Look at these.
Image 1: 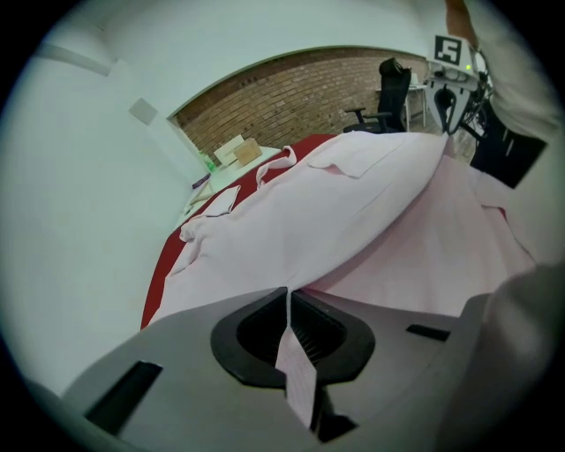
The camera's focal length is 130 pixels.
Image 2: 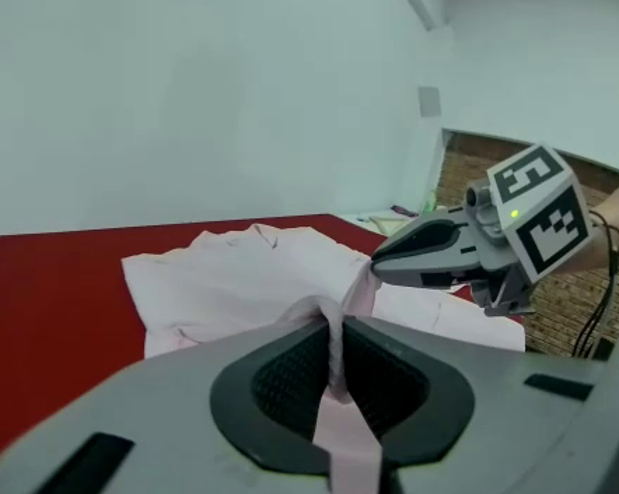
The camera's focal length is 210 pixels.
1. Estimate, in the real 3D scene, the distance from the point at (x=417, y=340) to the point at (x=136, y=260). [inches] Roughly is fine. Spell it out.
seventeen inches
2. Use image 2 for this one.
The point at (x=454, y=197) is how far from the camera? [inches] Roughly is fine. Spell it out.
fifty-two inches
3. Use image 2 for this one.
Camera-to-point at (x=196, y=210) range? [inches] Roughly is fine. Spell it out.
twenty-three inches
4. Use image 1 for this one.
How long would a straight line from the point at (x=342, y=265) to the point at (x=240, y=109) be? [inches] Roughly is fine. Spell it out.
sixty-one inches
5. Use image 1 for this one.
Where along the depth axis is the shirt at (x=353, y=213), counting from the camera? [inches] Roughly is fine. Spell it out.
six inches
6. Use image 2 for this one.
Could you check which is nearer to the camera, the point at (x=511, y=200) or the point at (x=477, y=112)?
the point at (x=511, y=200)
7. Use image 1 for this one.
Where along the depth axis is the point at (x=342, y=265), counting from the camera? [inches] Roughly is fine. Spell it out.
five inches
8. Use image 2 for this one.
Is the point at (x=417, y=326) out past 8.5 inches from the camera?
yes
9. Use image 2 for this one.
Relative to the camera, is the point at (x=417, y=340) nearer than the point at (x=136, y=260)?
yes
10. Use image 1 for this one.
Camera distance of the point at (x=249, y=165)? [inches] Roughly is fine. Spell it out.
twenty-two inches
